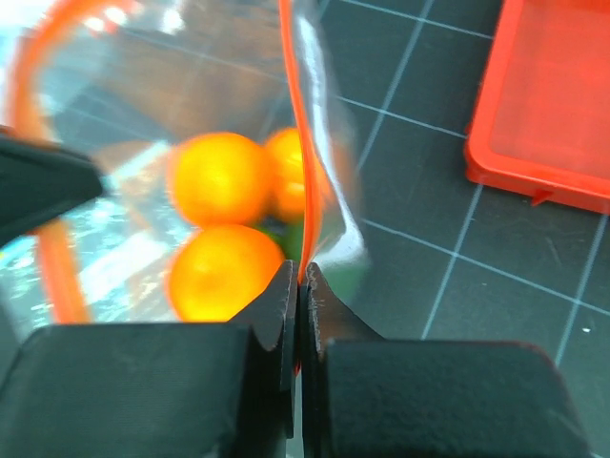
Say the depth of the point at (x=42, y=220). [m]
around 0.133 m

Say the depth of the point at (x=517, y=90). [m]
around 0.343 m

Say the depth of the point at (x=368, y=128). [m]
around 0.362 m

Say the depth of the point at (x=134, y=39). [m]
around 0.421 m

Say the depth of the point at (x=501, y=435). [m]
around 0.029 m

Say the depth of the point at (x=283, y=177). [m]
around 0.258 m

